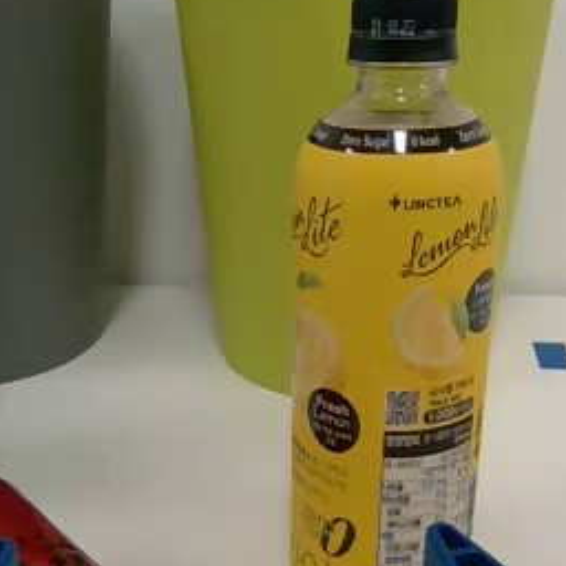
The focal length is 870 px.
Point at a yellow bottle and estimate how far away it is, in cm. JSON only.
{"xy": [396, 217], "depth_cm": 24.1}
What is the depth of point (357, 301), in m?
0.252
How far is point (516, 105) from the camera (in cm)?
42.5
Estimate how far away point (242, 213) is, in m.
0.444
